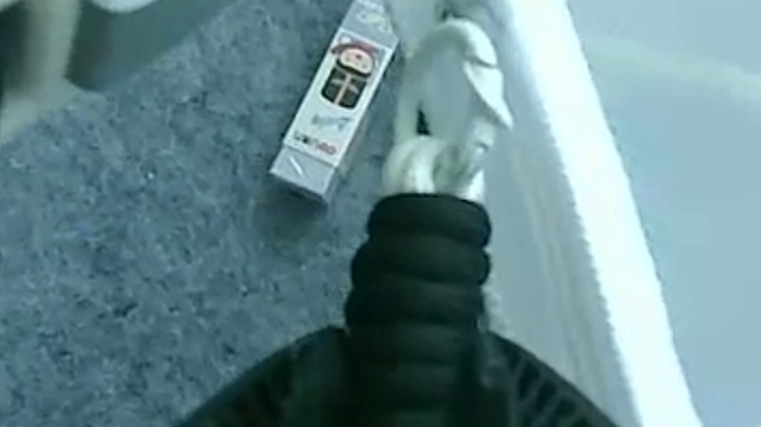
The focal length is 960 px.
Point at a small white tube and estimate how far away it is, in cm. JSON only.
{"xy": [337, 112], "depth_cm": 24.9}
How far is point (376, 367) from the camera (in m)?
0.12
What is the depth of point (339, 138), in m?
0.25
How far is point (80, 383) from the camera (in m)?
0.25
